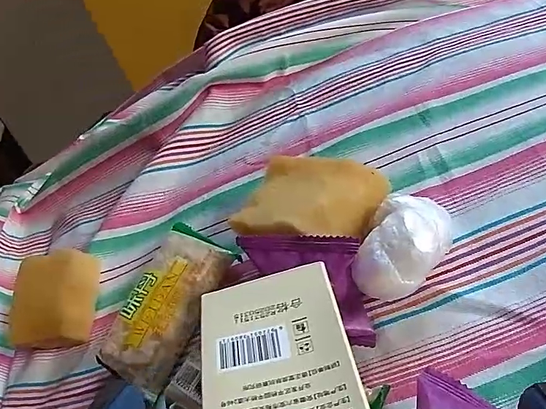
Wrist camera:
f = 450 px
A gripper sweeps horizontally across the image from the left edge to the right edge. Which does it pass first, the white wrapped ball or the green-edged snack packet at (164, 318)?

the green-edged snack packet

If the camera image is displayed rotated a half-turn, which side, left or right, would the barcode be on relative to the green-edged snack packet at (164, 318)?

left

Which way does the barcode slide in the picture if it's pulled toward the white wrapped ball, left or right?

right

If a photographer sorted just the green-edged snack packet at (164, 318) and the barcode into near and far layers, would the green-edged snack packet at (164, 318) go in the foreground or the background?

the background

